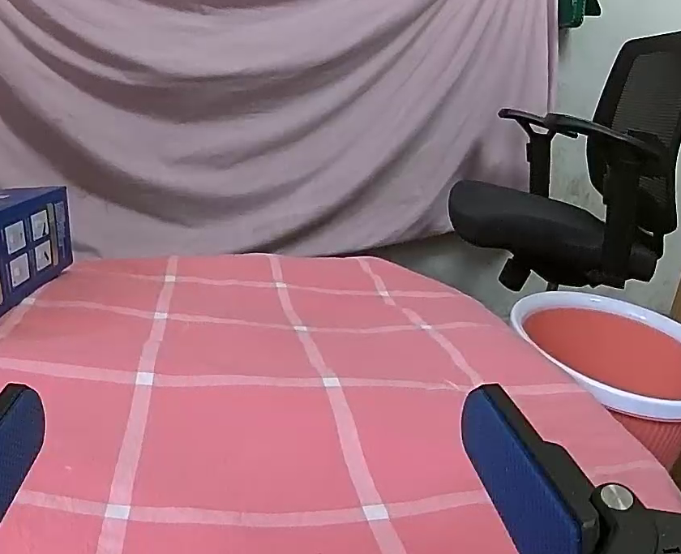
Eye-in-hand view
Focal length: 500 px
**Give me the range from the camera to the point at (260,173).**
117.4 cm

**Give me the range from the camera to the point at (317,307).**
43.0 cm

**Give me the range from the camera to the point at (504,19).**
123.1 cm

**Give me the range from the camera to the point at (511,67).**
128.1 cm

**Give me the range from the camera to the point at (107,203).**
108.5 cm

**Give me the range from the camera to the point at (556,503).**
7.3 cm

